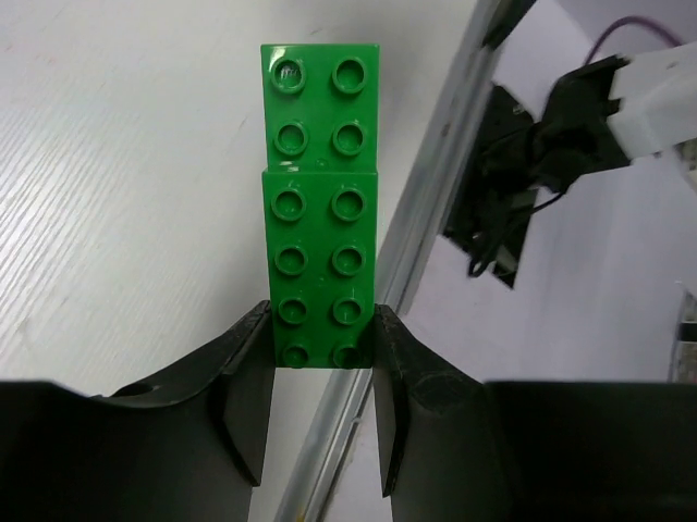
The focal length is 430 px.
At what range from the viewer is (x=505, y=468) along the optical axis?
0.116 feet

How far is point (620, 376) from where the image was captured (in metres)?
0.564

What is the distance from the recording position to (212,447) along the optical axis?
75 millimetres

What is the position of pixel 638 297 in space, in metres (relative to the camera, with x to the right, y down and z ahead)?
(0.429, 0.046, 0.607)

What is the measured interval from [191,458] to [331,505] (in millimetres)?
318

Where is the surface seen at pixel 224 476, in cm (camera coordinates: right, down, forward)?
(-2.2, 4.1, 8.2)

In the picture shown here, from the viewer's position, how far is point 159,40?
1.010 feet

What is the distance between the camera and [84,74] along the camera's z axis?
0.922ft

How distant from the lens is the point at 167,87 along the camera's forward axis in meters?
0.307

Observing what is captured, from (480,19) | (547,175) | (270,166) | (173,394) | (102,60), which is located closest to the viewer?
(173,394)

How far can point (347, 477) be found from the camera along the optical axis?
0.347 metres

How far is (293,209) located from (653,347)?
0.698m

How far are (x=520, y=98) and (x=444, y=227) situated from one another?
8.38 inches

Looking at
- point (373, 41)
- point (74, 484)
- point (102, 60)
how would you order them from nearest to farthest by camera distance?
point (74, 484), point (102, 60), point (373, 41)

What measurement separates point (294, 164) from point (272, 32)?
0.291 m

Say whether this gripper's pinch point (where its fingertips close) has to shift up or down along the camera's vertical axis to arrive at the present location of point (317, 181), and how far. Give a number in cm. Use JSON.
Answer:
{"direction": "up", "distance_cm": 4.0}

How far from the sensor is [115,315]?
10.92 inches

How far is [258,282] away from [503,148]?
272mm

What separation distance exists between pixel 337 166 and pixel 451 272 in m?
0.328

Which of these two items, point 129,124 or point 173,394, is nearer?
point 173,394

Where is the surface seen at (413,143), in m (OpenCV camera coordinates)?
(0.072, -0.121, 0.421)

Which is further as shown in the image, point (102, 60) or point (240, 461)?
point (102, 60)

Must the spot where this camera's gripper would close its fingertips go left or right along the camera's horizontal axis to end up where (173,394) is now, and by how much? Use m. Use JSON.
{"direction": "left", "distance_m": 0.023}

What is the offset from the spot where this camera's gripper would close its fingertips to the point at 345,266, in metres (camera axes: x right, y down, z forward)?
(0.007, -0.016, -0.025)

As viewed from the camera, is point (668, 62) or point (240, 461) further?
point (668, 62)

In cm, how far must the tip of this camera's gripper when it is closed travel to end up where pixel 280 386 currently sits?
20.0

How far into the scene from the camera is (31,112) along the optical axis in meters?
0.264
